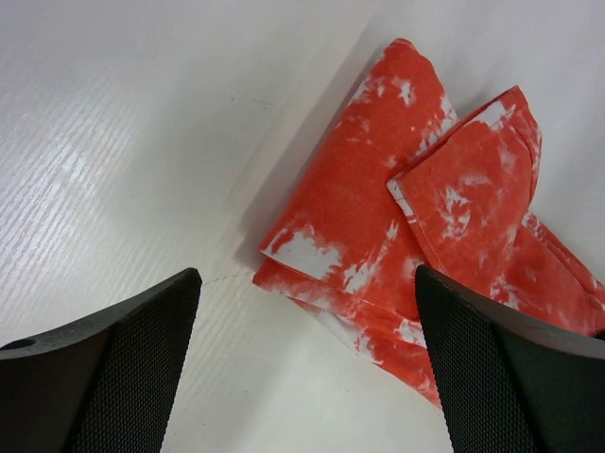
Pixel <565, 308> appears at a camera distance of 0.36 meters.
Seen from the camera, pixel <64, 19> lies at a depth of 0.20 meters.
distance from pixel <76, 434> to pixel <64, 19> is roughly 0.21 meters
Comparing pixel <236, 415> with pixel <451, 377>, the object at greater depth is pixel <236, 415>.
